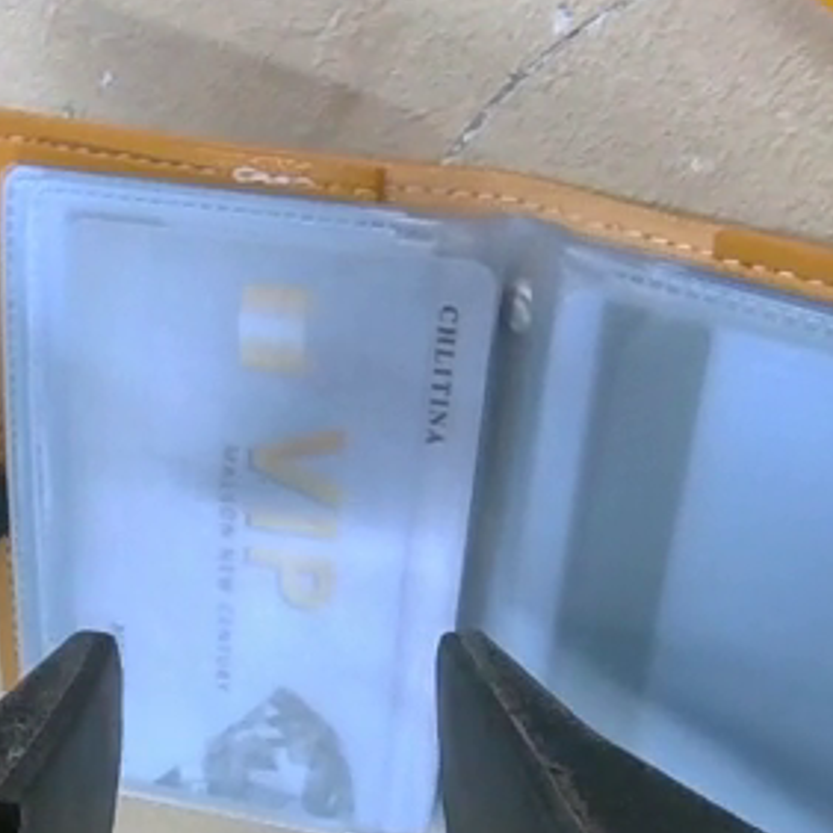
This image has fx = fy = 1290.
Measured from the camera, the probably slick card at (243, 332) is 6 inches away.
